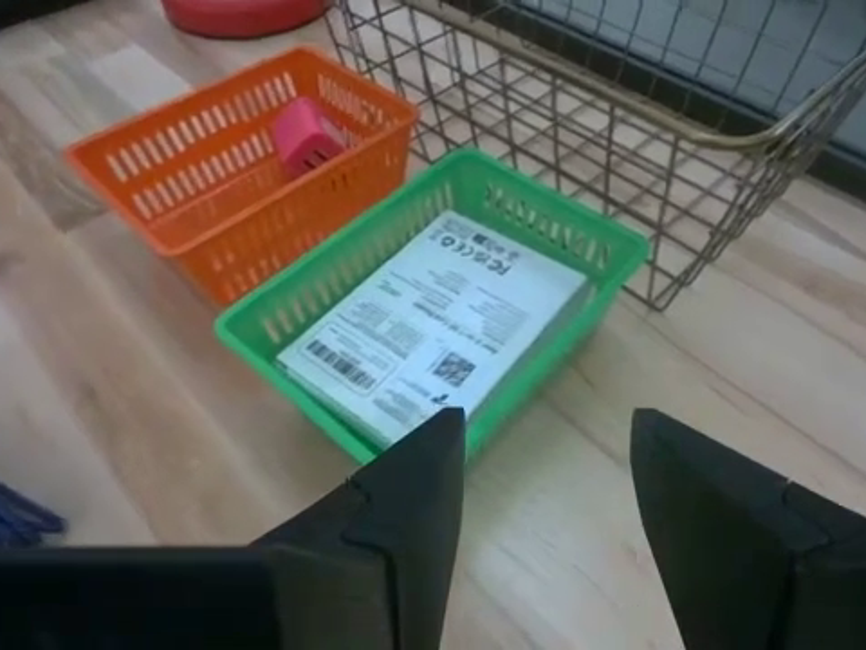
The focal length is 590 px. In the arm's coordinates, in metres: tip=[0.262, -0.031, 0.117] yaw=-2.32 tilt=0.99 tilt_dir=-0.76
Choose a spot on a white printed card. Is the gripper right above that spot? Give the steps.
White printed card: at (421, 325)
Going straight down, the gripper lands at: (520, 598)
Gap right in the picture: about -0.042 m
Gap up in the picture: about 0.103 m
Picture right, in the arm's axes = (cos(yaw), sin(yaw)) = (cos(-2.32), sin(-2.32)) = (-0.681, -0.732)
Picture up, in the arm's axes = (-sin(yaw), cos(yaw)) = (0.732, -0.681)
Move = gap right * picture right + gap up * picture up = -0.042 * (-0.681, -0.732) + 0.103 * (0.732, -0.681) = (0.104, -0.039) m
New position = tip + move = (0.262, -0.031) + (0.104, -0.039) = (0.366, -0.070) m
Length of the move = sqrt(0.104^2 + (-0.039)^2) = 0.111 m
Lined up (within 0.02 m)? 0.111 >= 0.02, so no
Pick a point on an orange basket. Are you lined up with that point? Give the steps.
Orange basket: at (224, 172)
Going straight down, the gripper lands at: (520, 598)
Gap right in the picture: about -0.177 m
Gap up in the picture: about 0.243 m
Picture right, in the arm's axes = (cos(yaw), sin(yaw)) = (cos(-2.32), sin(-2.32)) = (-0.681, -0.732)
Picture up, in the arm's axes = (-sin(yaw), cos(yaw)) = (0.732, -0.681)
Move = gap right * picture right + gap up * picture up = -0.177 * (-0.681, -0.732) + 0.243 * (0.732, -0.681) = (0.298, -0.036) m
New position = tip + move = (0.262, -0.031) + (0.298, -0.036) = (0.560, -0.067) m
Length of the move = sqrt(0.298^2 + (-0.036)^2) = 0.300 m
Lined up (within 0.02 m)? 0.300 >= 0.02, so no
